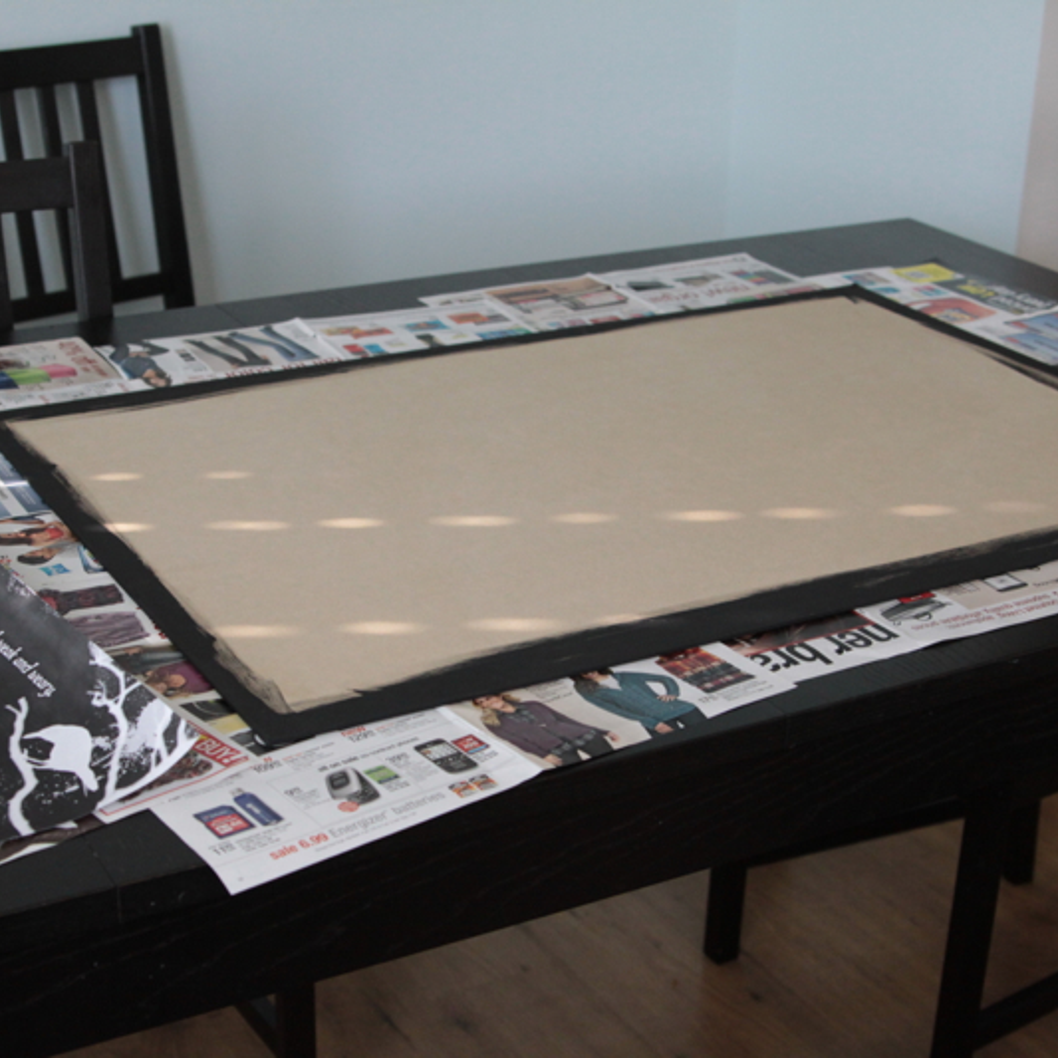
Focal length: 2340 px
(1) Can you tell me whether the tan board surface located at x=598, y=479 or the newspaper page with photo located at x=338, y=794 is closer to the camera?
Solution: the newspaper page with photo
